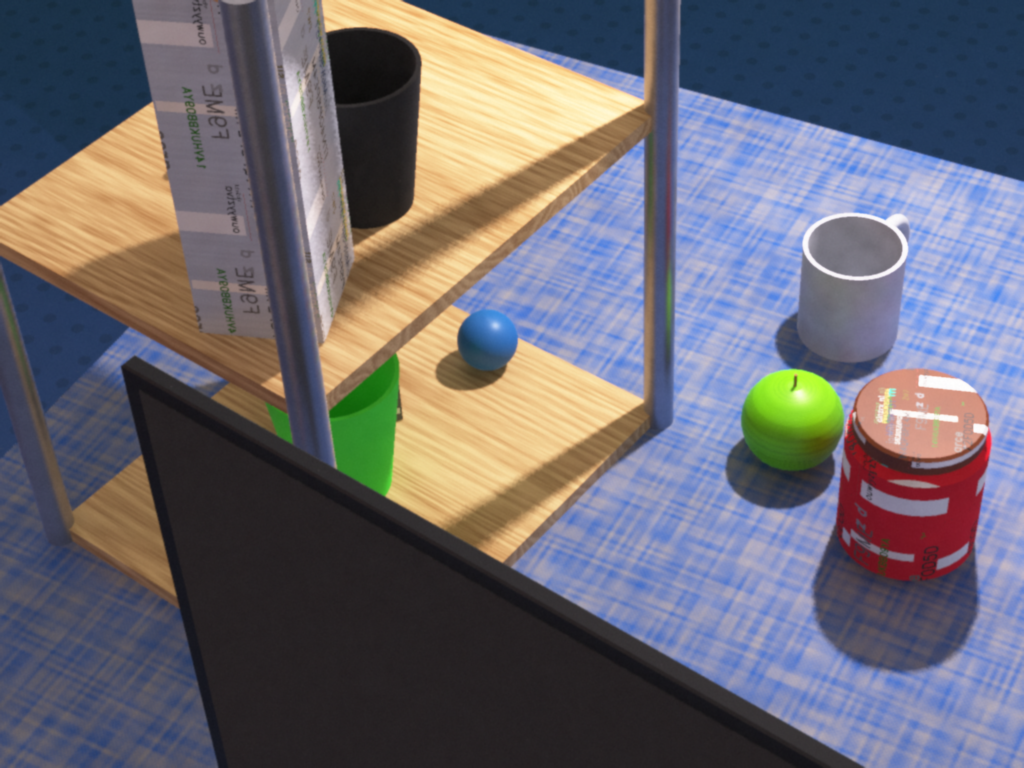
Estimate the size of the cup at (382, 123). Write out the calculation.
Real span ≈ 10.7 cm
Edge pixels: (371, 28), (395, 220)
Span in the image = √((395 - 371)² + (220 - 28)²) = 193 px
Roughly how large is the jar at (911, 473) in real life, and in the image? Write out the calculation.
Real span ≈ 13.2 cm
Edge pixels: (894, 578), (929, 370)
Span in the image = √((929 - 894)² + (578 - 370)²) = 211 px
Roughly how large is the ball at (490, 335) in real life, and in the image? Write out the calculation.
Real span ≈ 4.2 cm
Edge pixels: (466, 361), (508, 318)
Span in the image = √((508 - 466)² + (361 - 318)²) = 60 px
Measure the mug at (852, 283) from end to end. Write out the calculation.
Real span ≈ 10.4 cm
Edge pixels: (847, 361), (858, 214)
Span in the image = √((858 - 847)² + (361 - 214)²) = 147 px
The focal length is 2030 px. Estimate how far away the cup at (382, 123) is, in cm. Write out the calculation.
Distance = focal length · real span / span in the image = 2030 · 10.7 / 193 = 112.5 cm
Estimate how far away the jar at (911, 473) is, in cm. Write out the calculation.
Distance = focal length · real span / span in the image = 2030 · 13.2 / 211 = 127.0 cm
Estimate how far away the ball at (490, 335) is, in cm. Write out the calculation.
Distance = focal length · real span / span in the image = 2030 · 4.2 / 60 = 142.1 cm
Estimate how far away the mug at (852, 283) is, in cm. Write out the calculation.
Distance = focal length · real span / span in the image = 2030 · 10.4 / 147 = 143.6 cm
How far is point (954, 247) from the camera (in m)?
1.518
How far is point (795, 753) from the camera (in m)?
0.667
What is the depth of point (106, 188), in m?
1.184
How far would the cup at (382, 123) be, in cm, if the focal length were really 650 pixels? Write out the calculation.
Distance = focal length · real span / span in the image = 650 · 10.7 / 193 = 36.0 cm
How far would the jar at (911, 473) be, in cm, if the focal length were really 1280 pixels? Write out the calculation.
Distance = focal length · real span / span in the image = 1280 · 13.2 / 211 = 80.1 cm
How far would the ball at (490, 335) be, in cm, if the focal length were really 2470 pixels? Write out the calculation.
Distance = focal length · real span / span in the image = 2470 · 4.2 / 60 = 172.9 cm
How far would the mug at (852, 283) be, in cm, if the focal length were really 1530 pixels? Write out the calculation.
Distance = focal length · real span / span in the image = 1530 · 10.4 / 147 = 108.2 cm
